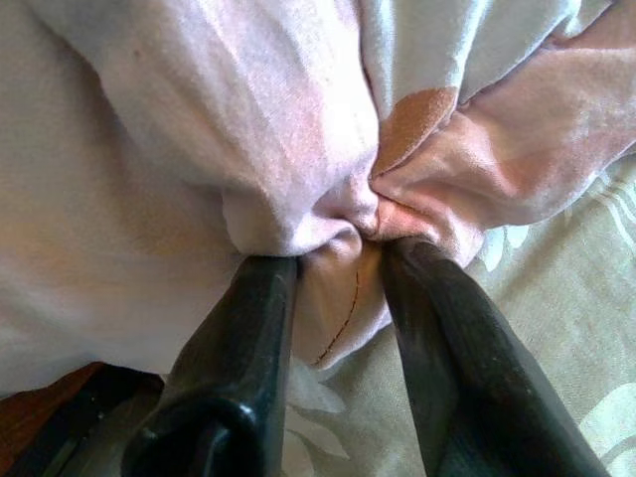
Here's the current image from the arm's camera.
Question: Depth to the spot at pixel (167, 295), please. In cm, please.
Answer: 9.9

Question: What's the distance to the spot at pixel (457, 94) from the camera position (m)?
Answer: 0.086

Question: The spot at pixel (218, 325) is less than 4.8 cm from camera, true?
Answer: No.

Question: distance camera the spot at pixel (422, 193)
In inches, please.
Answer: 3.7

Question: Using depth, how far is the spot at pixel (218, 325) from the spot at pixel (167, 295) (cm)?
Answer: 4.3

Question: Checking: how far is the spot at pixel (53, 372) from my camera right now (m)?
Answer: 0.128

